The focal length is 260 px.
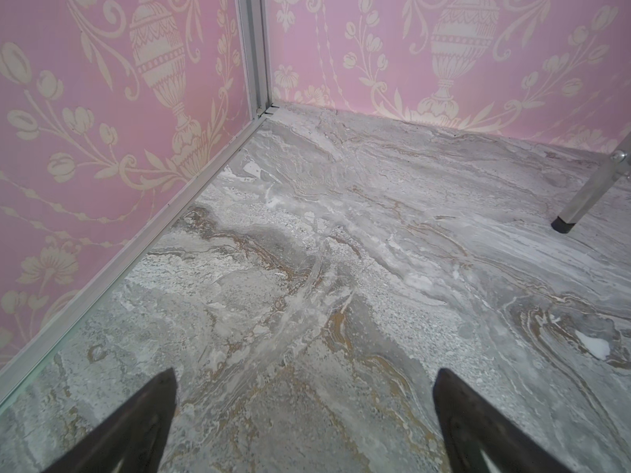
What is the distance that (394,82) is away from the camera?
17.80 inches

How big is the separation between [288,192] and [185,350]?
0.18 metres

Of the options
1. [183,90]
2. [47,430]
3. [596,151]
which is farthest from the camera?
[596,151]

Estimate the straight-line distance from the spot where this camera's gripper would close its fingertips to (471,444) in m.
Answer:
0.05

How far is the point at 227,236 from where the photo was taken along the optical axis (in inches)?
10.45

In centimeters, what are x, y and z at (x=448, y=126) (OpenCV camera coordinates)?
(23.2, -18.0, 47.2)

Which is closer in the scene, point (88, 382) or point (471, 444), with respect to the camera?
point (471, 444)

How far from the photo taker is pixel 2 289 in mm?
207

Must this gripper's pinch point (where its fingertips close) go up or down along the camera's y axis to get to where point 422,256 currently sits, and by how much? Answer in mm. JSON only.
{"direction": "up", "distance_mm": 32}

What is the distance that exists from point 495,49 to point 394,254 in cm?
34.9

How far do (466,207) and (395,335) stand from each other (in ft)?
0.59

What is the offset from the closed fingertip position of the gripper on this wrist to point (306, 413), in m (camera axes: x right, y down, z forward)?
(-0.002, 0.057, 0.077)

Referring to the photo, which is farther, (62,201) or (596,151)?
(596,151)

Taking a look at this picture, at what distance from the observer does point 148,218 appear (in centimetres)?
33.7

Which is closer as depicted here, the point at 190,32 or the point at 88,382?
the point at 88,382

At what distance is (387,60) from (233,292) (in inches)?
16.57

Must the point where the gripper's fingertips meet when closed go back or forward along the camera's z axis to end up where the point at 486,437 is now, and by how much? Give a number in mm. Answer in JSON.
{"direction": "back", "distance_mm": 22}

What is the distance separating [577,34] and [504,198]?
23.8 centimetres

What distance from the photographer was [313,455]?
0.16 metres

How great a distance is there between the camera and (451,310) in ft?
0.73

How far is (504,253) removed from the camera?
0.27m

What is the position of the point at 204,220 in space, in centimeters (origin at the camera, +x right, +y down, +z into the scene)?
(-12.0, -1.6, 27.8)

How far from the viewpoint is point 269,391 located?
0.18 m

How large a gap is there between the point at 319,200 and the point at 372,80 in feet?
0.92

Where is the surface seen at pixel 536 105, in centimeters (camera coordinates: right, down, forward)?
(33.7, -18.8, 41.8)

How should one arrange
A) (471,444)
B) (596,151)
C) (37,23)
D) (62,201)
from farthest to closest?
(596,151), (62,201), (37,23), (471,444)

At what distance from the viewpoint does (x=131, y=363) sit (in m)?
0.18
